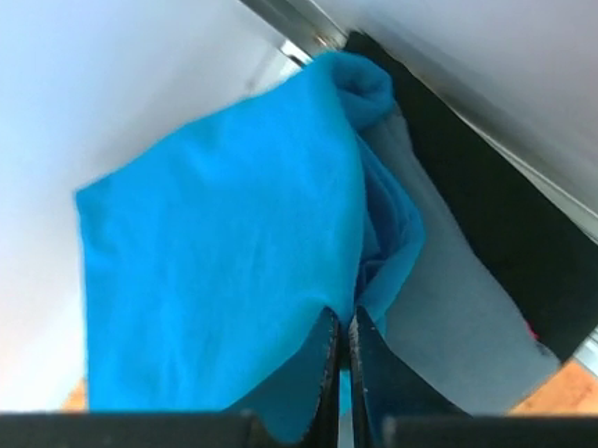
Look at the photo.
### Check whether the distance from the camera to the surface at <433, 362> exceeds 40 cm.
No

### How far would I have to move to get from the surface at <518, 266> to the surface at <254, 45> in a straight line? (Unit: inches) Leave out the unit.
9.9

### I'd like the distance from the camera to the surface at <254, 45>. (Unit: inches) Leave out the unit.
16.1

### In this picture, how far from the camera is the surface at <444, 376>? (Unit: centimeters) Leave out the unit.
22.2

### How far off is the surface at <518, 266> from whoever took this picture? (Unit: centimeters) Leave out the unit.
28.8

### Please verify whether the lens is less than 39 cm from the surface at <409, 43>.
Yes

